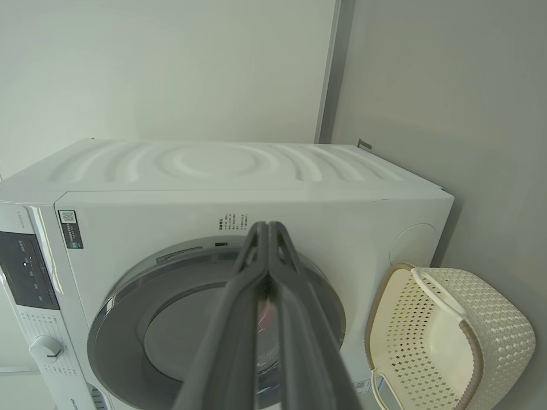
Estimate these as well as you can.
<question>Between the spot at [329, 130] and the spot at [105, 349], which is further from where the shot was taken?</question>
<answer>The spot at [329, 130]</answer>
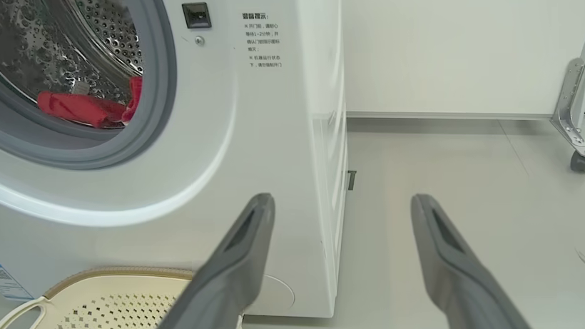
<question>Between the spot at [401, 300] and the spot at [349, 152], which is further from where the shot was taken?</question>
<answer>The spot at [349, 152]</answer>
